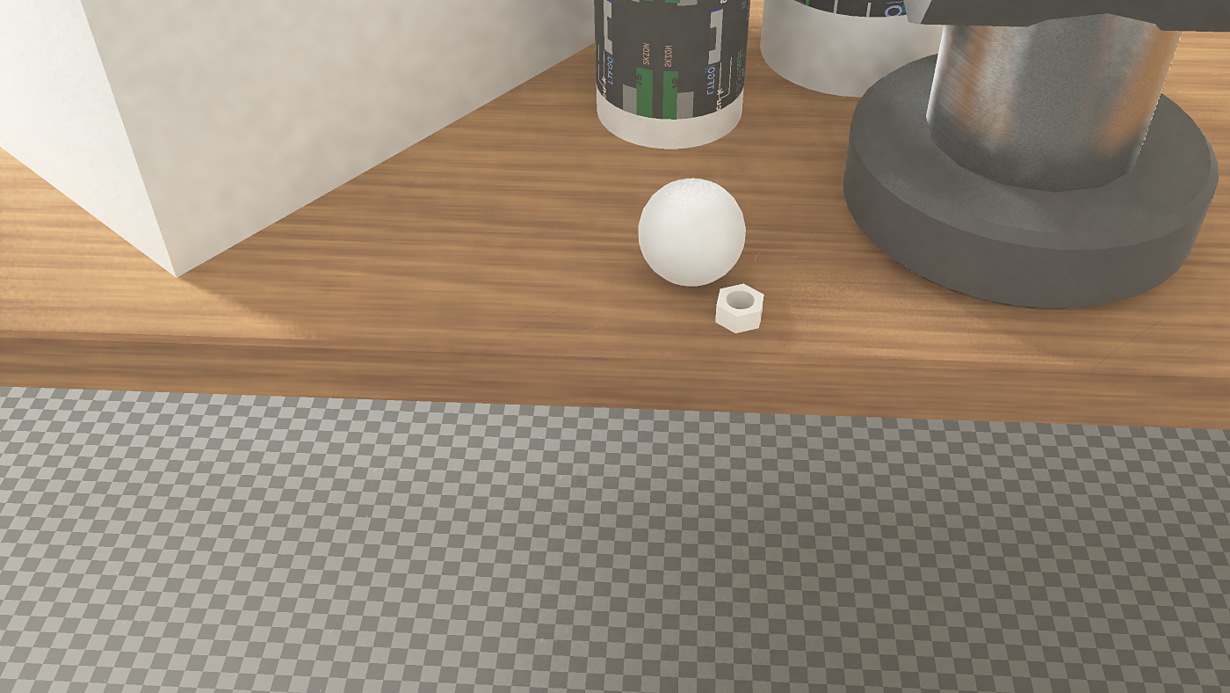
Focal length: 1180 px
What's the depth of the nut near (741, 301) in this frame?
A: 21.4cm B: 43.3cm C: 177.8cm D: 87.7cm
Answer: B
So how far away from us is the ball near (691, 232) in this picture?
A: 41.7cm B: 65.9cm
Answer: A
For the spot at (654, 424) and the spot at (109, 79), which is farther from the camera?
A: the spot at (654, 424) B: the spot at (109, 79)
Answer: A
